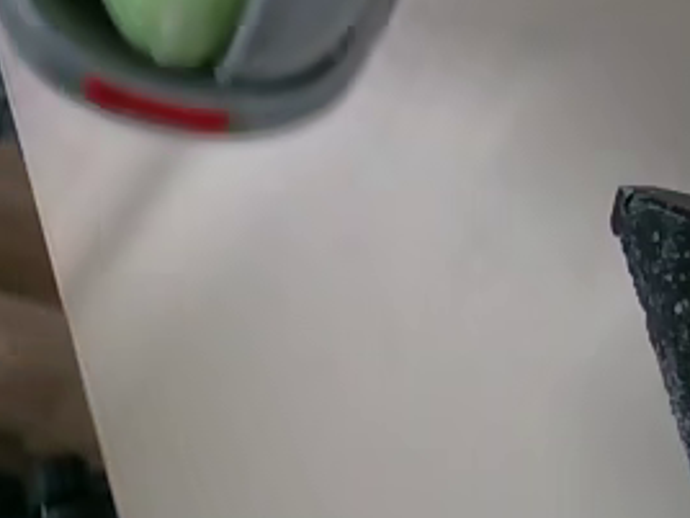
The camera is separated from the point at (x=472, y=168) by 7.7 inches.
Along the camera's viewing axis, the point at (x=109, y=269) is 11.6 inches out.
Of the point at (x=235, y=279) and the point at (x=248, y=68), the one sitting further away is the point at (x=235, y=279).
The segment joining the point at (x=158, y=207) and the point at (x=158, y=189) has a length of 0.2 inches.
